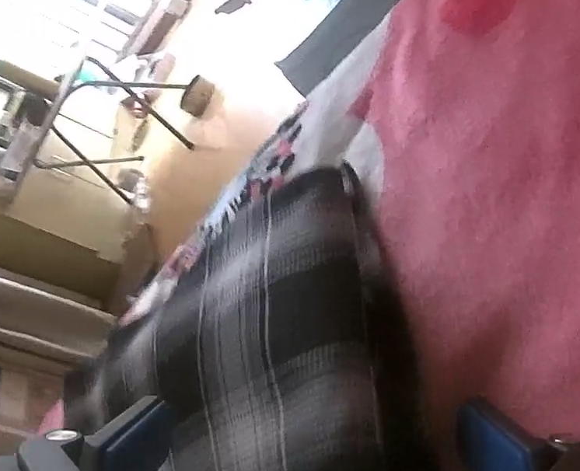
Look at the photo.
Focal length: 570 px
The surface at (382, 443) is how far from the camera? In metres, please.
0.13 m
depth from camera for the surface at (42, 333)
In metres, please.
1.61 m
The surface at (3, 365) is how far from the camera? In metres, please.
1.49 m
